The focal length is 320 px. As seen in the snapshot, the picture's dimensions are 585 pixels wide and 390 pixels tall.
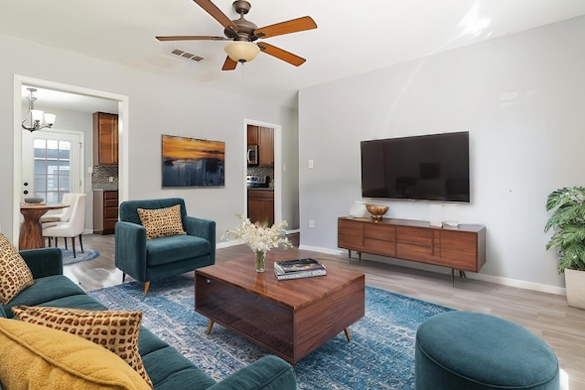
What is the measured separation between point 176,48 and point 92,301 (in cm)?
290

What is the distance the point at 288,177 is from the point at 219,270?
168 inches

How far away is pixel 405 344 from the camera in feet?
6.96

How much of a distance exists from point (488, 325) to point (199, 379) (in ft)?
4.11

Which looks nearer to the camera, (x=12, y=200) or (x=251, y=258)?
(x=251, y=258)

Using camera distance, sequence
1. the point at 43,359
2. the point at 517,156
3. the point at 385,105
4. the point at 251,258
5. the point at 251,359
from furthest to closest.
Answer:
1. the point at 385,105
2. the point at 517,156
3. the point at 251,258
4. the point at 251,359
5. the point at 43,359

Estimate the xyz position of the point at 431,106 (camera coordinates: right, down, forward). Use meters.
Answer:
(1.67, -1.06, 3.84)

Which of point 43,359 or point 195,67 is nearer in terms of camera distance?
point 43,359

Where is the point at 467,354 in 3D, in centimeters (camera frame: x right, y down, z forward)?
(67, 61, 121)

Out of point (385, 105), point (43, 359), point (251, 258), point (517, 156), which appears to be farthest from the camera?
point (385, 105)

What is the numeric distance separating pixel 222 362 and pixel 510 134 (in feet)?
11.3

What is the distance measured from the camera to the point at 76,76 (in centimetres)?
377

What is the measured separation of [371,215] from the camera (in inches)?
160

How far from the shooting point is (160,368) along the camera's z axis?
115cm

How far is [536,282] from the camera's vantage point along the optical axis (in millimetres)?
3185

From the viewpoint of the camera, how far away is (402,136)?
407cm

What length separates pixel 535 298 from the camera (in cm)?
297

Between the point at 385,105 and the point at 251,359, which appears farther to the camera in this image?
the point at 385,105

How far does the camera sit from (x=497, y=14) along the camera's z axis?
2.92 metres

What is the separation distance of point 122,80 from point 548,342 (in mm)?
5031

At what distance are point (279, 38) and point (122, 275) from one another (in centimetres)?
317

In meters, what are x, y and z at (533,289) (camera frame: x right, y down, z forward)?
(2.44, 0.95, 3.19)

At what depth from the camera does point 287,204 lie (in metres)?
6.44
